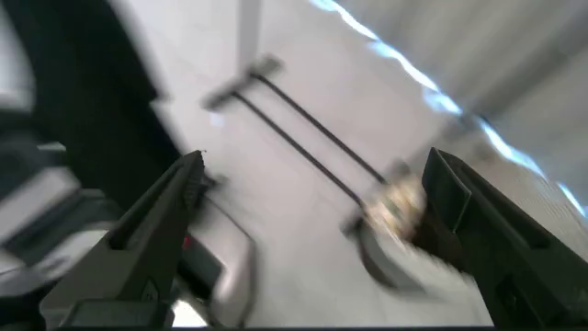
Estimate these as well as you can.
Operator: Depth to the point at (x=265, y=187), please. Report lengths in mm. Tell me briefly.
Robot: Close to 1088 mm.
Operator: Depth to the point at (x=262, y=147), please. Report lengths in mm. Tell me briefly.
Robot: Close to 1155 mm.
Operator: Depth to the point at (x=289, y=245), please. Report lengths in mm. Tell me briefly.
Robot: Close to 1013 mm.
